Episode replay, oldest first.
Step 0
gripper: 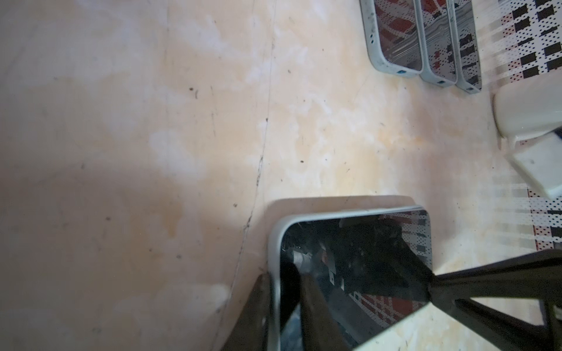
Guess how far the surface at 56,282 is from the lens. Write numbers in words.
six centimetres
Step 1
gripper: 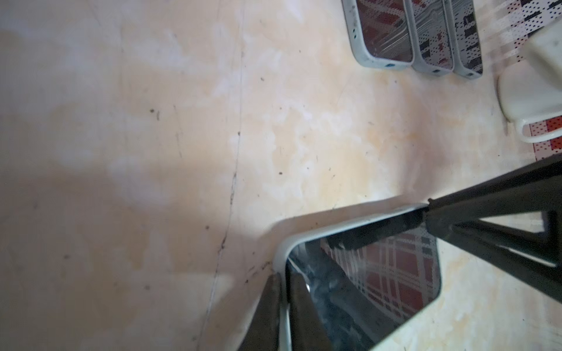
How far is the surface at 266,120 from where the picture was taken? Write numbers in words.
eleven centimetres
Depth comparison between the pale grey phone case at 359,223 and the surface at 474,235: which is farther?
the surface at 474,235
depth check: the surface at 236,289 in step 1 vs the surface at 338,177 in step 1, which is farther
the surface at 338,177 in step 1
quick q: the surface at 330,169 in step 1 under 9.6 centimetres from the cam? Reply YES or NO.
NO
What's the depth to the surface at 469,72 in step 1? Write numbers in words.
twenty-five centimetres
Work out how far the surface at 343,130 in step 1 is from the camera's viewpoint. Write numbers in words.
fourteen centimetres
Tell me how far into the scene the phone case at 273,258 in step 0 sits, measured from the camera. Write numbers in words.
ten centimetres
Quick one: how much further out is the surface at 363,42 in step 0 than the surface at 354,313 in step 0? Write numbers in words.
four centimetres
